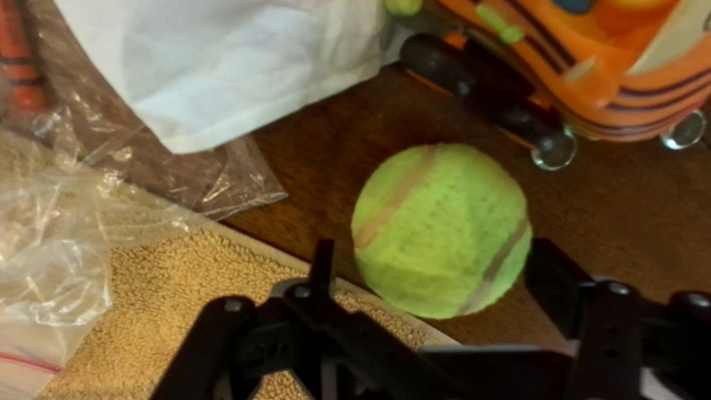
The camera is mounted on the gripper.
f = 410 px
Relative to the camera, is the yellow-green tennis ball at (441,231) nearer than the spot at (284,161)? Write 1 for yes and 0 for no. 1
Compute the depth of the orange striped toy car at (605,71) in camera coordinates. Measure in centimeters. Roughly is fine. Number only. 11
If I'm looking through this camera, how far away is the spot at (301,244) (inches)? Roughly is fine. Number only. 7
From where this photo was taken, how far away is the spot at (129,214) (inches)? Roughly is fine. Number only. 6
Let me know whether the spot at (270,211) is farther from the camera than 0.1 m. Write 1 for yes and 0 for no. 1
